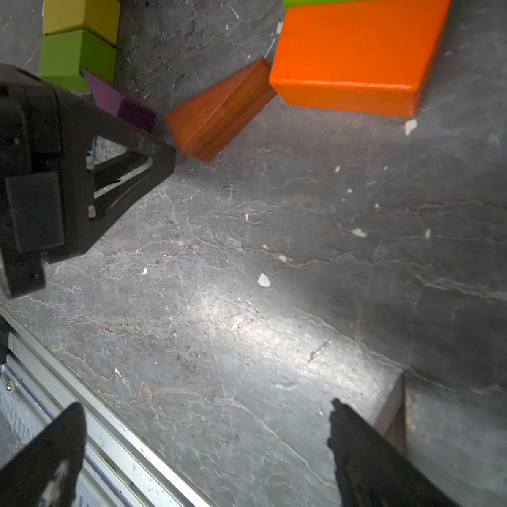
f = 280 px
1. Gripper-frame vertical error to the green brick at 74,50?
up: 4.7 inches
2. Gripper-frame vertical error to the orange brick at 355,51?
up: 4.1 inches
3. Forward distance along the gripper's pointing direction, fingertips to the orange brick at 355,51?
2.8 inches
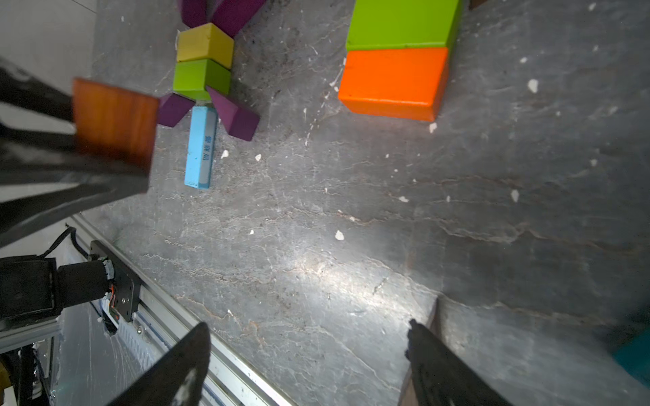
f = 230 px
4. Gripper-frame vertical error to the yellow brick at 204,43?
up: 4.7 inches
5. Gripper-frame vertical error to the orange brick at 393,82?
up: 3.4 inches
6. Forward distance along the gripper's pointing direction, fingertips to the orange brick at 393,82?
3.4 inches
